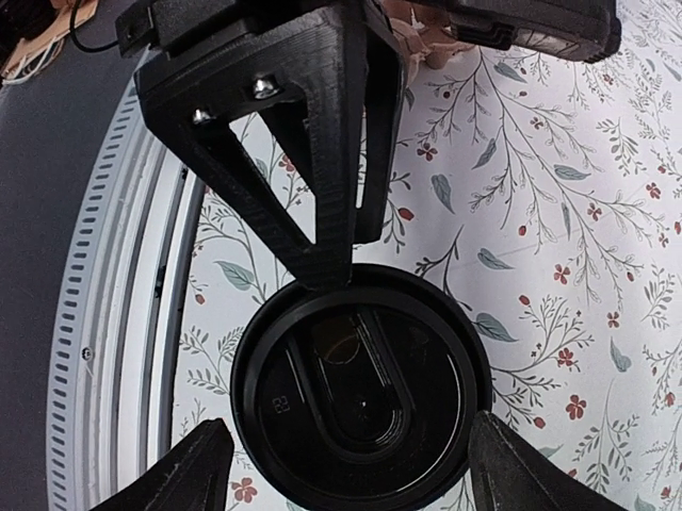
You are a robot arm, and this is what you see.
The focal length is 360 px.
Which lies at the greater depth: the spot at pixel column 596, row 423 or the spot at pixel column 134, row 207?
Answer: the spot at pixel column 134, row 207
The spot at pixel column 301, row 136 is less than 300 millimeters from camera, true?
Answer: yes
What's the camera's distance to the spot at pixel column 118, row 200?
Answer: 276 millimeters
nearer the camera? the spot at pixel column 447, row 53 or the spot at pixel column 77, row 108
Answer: the spot at pixel column 447, row 53
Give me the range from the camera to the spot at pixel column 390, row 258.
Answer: 238 millimeters
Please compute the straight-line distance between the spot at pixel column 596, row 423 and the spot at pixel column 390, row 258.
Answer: 189 millimeters
